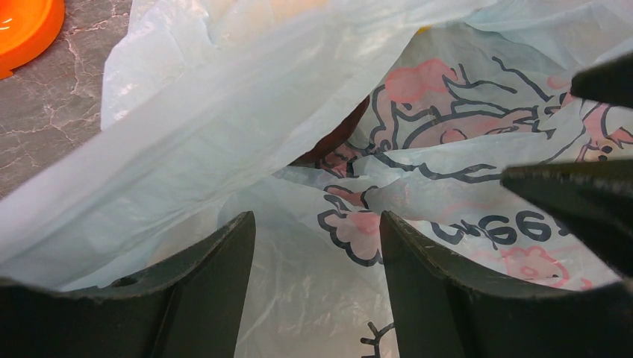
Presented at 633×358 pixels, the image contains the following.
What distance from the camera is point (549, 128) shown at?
0.190 m

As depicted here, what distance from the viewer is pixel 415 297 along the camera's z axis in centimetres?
9.5

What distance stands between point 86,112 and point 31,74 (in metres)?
0.040

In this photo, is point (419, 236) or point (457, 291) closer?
point (457, 291)

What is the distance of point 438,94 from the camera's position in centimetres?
25.3

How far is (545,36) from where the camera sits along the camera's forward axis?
28.6 centimetres

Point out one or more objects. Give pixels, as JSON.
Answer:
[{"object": "printed film", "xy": [316, 219]}]

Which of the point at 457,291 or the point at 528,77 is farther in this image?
the point at 528,77

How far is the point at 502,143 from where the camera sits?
0.649 feet

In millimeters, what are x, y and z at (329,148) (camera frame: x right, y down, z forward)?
(5, -20, 209)

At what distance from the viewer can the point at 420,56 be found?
258 mm

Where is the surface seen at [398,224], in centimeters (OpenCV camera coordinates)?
(2.9, 1.7, 12.2)

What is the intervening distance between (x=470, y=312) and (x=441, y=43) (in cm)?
25.8

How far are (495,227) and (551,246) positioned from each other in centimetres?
3.5

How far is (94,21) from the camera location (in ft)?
0.706

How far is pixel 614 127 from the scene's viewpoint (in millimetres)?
221

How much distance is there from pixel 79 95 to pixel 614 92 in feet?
0.974

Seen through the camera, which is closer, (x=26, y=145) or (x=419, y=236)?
(x=419, y=236)
